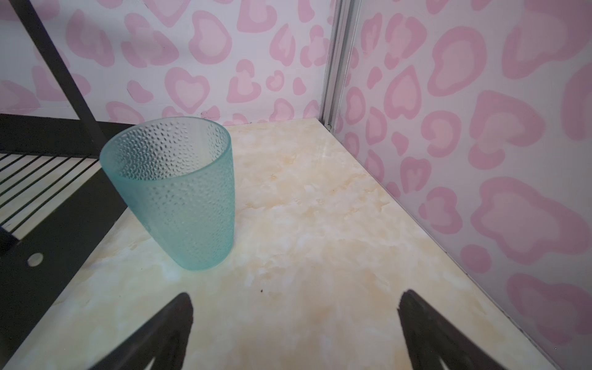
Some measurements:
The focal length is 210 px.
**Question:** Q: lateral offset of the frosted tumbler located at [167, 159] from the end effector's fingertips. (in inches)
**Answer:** My estimate is 4.3 inches to the left.

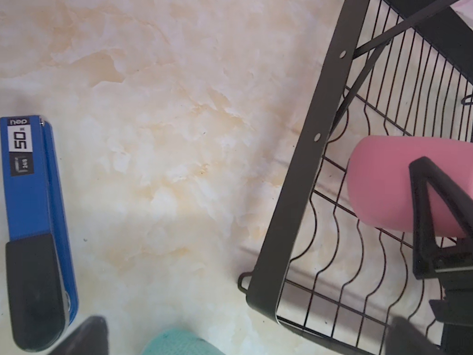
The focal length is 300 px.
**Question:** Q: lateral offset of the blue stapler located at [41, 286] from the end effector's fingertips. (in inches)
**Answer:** My estimate is 4.8 inches to the left.

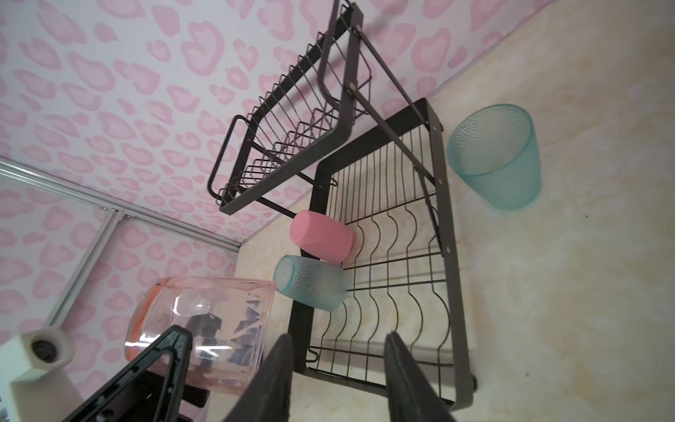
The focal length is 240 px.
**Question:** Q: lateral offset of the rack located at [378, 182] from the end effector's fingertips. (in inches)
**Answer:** My estimate is 3.8 inches to the right.

